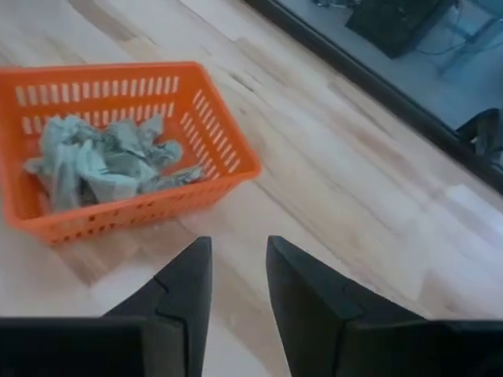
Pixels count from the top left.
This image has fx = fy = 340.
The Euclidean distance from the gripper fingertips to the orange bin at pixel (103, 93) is 7.5 inches.
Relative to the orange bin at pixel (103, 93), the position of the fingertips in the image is lower.
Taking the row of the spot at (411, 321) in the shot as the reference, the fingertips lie above it.
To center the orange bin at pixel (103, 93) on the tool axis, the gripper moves 3.5 inches to the left and 1.4 inches up.
